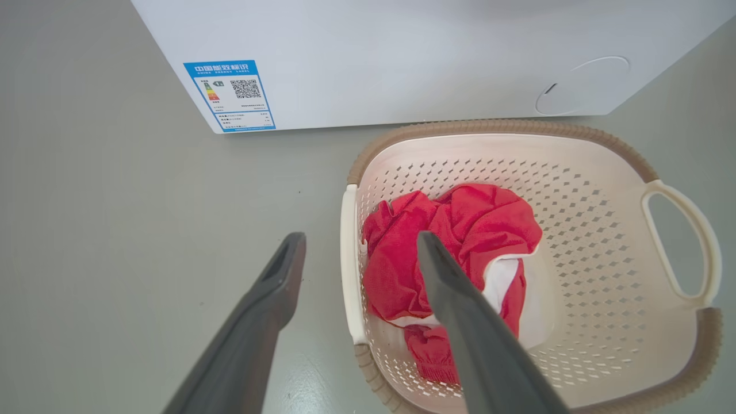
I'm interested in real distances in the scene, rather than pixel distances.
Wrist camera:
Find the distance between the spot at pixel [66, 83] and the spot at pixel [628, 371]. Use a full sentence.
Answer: The 3D distance between the spot at pixel [66, 83] and the spot at pixel [628, 371] comes to 84.4 cm.
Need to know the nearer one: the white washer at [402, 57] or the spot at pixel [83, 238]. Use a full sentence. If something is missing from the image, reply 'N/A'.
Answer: When the white washer at [402, 57] and the spot at pixel [83, 238] are compared by distance to the camera, the closer is the white washer at [402, 57].
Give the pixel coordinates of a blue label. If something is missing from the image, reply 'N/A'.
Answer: [229, 95]
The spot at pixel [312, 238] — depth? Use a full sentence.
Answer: The z-distance from the camera to the spot at pixel [312, 238] is 36.9 cm.
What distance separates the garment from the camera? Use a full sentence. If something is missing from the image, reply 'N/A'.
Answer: The picture puts the garment at a depth of 30.9 cm.
